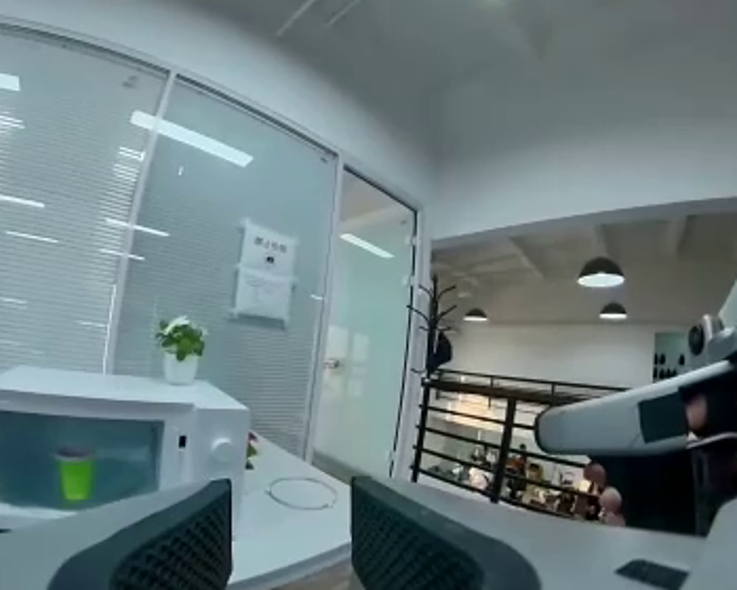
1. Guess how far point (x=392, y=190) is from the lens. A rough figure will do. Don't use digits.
two hundred fifty-five centimetres
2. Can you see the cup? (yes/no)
yes
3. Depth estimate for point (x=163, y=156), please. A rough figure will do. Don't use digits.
one hundred twenty-three centimetres
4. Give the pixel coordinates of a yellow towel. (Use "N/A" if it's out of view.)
N/A
